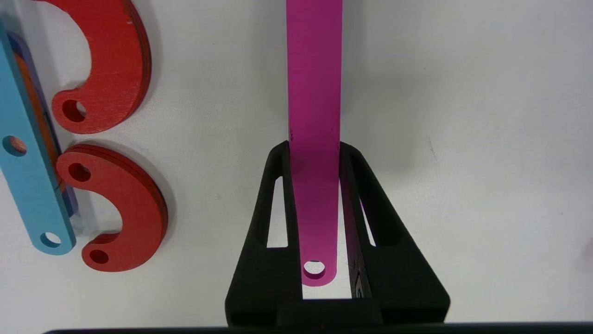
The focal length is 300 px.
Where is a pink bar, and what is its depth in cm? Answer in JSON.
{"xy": [314, 83], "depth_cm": 10.5}
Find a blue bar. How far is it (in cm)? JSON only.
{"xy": [28, 176], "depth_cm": 13.3}
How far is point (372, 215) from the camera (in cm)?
9.8
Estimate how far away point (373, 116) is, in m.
0.132
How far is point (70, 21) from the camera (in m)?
0.117
